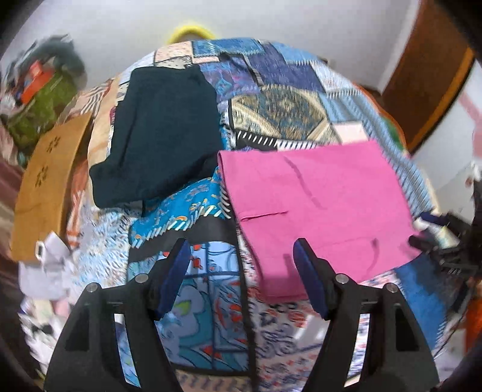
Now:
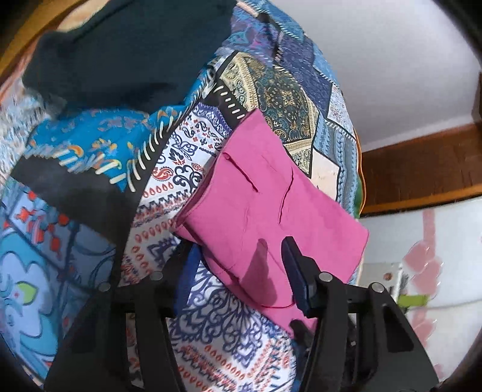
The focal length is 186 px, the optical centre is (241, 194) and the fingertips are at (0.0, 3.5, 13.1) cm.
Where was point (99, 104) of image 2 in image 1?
[171, 190]
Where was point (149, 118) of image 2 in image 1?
[213, 178]
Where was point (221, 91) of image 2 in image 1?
[242, 135]
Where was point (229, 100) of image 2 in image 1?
[250, 137]
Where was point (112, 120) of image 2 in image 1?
[191, 192]
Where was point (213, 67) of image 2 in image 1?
[225, 124]
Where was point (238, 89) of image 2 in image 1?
[251, 125]
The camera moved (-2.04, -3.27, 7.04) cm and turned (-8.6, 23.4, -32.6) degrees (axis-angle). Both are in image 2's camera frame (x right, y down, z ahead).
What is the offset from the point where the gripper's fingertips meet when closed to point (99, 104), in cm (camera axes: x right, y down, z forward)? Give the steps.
Same point in image 1: (171, 190)
Lens distortion: too large to triangulate
Depth ≈ 13.1 cm
Right of the camera ≈ -14.6 cm
Down from the camera ≈ -9.1 cm
Offset = (right, down, depth) − fingertips = (-14.6, -9.1, 13.1) − (0.0, 3.5, 13.1) = (-14.6, -12.6, 0.0) cm
Would the fingertips close on that exact spot? no
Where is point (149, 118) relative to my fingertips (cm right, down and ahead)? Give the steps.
Same point in image 1: (213, 178)
Lens distortion: too large to triangulate
Depth ≈ 12.0 cm
Right of the camera ≈ -7.0 cm
Down from the camera ≈ -5.7 cm
Offset = (right, down, depth) − fingertips = (-7.0, -5.7, 12.0) − (0.0, 3.5, 13.1) = (-7.0, -9.2, -1.1) cm
Would the fingertips close on that exact spot? no
